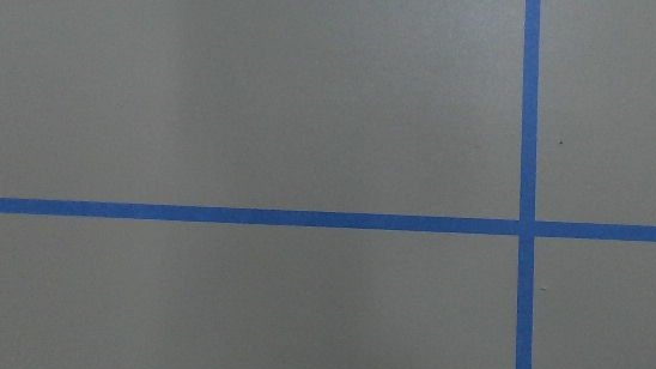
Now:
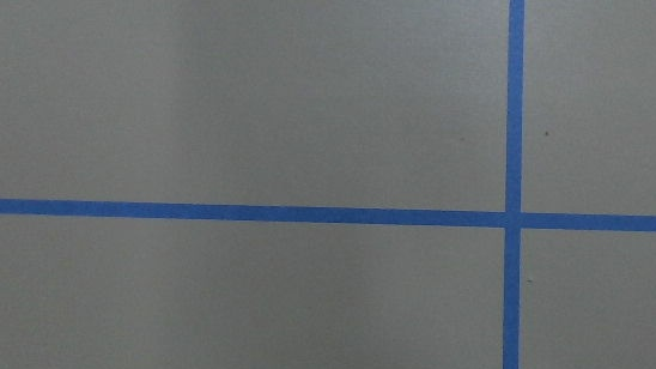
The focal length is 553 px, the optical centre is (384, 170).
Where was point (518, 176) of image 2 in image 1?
[533, 185]
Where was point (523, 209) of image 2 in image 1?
[537, 217]
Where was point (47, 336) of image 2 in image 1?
[60, 337]
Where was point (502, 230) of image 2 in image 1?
[515, 238]
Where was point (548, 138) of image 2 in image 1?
[563, 147]
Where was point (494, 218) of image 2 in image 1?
[508, 226]
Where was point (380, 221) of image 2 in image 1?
[394, 227]
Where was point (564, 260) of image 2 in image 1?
[577, 269]
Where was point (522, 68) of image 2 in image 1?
[537, 77]
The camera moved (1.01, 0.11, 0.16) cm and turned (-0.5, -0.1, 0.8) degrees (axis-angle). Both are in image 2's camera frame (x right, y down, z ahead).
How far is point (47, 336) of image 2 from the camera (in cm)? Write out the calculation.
Same point in image 1: (60, 337)
Lens distortion: small
Corrected for the turn = (60, 337) rotated by (0.5, 0.1, -0.8) degrees = (64, 336)
Parallax in x = 64 - 47 = 17 px
Pixels from centre = 64 - 384 = -320 px
Depth = (focal length * move right - pixels from centre * move ahead) / parallax = (553 * 1.01 - (-320) * 0.16) / 17 = (558.53 - (-51.2)) / 17 = 609.73 / 17 = 35.9 cm
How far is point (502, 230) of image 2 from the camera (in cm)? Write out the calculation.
Same point in image 1: (515, 238)
Lens distortion: small
Corrected for the turn = (515, 238) rotated by (0.5, 0.1, -0.8) degrees = (517, 231)
Parallax in x = 517 - 502 = 15 px
Pixels from centre = 517 - 384 = 133 px
Depth = (focal length * move right - pixels from centre * move ahead) / parallax = (553 * 1.01 - 133 * 0.16) / 15 = (558.53 - 21.28) / 15 = 537.25 / 15 = 35.8 cm
